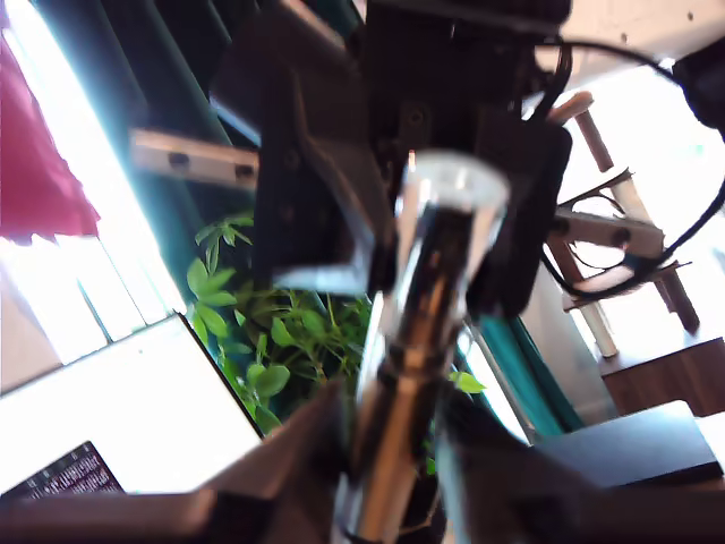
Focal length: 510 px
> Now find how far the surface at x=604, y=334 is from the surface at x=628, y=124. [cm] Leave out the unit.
106.0
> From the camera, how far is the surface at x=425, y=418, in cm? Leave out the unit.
10.0
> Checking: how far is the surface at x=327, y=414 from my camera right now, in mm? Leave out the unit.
108
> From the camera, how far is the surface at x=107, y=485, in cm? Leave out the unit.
43.4
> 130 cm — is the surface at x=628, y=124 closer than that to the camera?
no
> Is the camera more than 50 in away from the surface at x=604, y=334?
yes
